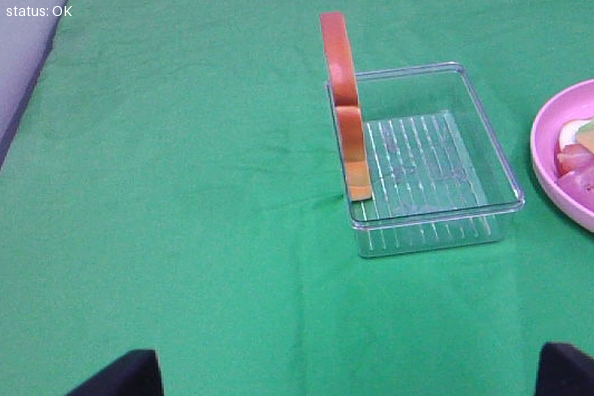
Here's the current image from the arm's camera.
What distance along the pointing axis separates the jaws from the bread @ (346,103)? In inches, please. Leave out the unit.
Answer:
12.5
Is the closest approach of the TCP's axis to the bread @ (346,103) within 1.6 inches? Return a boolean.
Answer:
true
